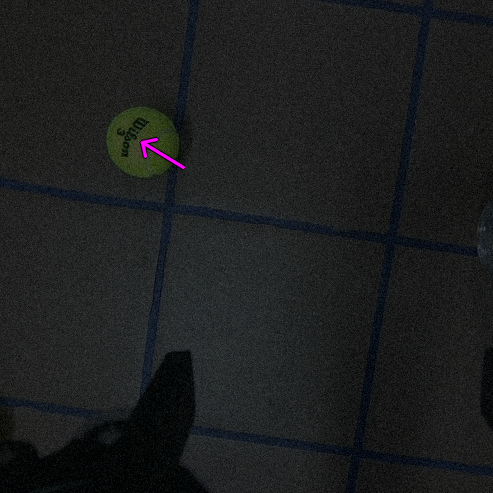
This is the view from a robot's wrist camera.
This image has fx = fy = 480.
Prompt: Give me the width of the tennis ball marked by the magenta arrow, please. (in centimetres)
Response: 7

